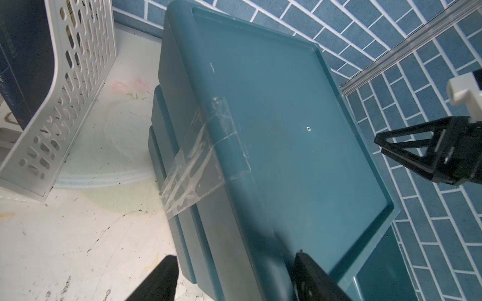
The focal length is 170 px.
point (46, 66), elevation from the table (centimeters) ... 10.0
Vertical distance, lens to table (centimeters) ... 30.5
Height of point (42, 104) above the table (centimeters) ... 8.8
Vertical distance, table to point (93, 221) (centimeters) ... 0.0
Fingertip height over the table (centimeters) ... 21.0
